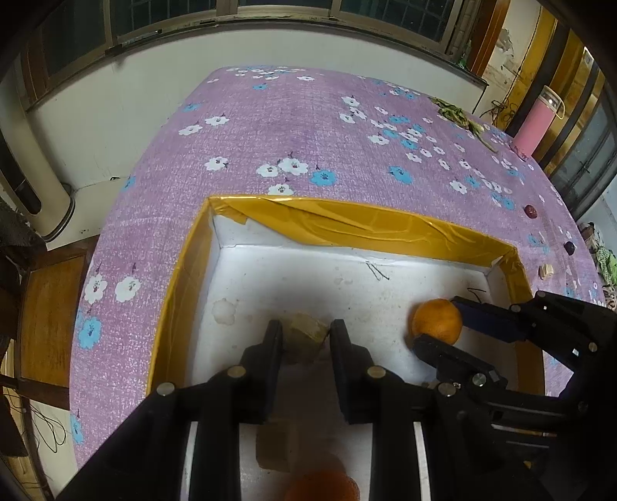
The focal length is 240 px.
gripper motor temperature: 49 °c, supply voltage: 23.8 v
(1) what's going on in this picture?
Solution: black gripper fingers are reaching into a white box with yellow tape around its rim, which holds round orange things and pale tan pieces, on a flower-print tablecloth.
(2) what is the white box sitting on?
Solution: the white box is on the table with the purple flowered cloth.
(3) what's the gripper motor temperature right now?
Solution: 49 °c
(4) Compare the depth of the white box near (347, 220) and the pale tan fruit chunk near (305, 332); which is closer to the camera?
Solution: pale tan fruit chunk
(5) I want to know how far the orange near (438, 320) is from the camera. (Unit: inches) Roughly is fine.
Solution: 4
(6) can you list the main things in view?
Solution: white box, round orange things, tan chunks, black grippers, flowery tablecloth, pink bottle
